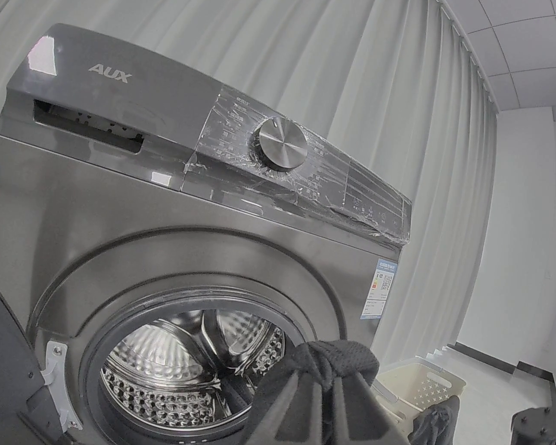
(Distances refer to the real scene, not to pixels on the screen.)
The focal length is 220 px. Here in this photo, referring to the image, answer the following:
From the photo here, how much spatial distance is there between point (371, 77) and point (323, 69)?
0.257 metres

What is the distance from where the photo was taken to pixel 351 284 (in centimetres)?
32.6

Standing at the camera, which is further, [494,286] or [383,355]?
[494,286]

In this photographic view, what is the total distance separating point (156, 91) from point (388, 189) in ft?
1.155

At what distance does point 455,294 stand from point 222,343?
1.919 m

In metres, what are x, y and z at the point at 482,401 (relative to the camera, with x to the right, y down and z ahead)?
(1.266, 1.169, 0.778)

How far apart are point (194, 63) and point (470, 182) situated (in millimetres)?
1984

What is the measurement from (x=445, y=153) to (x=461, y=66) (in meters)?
1.046

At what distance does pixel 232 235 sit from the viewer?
245 mm

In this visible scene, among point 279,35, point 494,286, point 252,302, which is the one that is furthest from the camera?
point 494,286

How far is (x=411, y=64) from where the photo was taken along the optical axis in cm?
96.6

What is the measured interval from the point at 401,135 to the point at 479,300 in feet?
6.460

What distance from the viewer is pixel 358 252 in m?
0.323

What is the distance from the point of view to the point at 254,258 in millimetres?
261

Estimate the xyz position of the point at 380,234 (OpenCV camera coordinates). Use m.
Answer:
(0.162, 0.018, 0.333)

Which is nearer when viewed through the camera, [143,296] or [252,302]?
[143,296]

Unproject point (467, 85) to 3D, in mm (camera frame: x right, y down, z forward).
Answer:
(1589, -1260, 1337)

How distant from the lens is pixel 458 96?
1.238m

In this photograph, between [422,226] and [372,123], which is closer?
[372,123]

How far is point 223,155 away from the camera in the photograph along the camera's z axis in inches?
8.57

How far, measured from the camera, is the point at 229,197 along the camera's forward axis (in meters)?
0.233

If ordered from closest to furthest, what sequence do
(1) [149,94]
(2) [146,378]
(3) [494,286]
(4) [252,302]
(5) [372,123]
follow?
1. (1) [149,94]
2. (4) [252,302]
3. (2) [146,378]
4. (5) [372,123]
5. (3) [494,286]

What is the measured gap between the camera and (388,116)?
911 millimetres
